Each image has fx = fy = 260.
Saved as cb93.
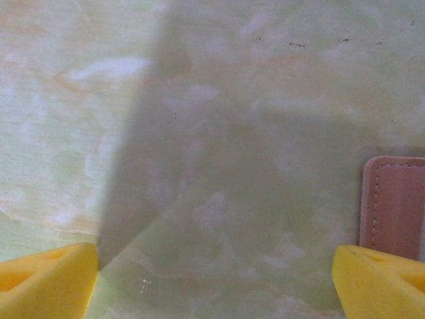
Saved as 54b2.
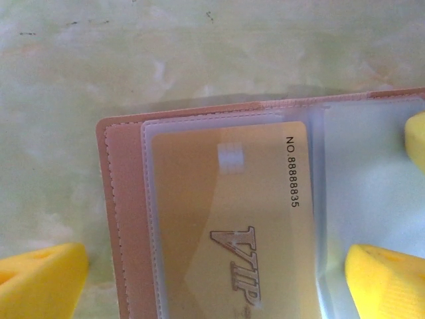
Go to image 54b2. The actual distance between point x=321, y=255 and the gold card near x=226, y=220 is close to 0.04 m.
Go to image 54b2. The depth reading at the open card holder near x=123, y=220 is 0.09 m.
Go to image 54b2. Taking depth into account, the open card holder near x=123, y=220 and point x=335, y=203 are 0.08 m apart.
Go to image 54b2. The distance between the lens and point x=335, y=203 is 0.09 m.
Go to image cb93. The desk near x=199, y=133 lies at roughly 0.09 m from the camera.
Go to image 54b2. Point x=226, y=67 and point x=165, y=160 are 0.04 m apart.
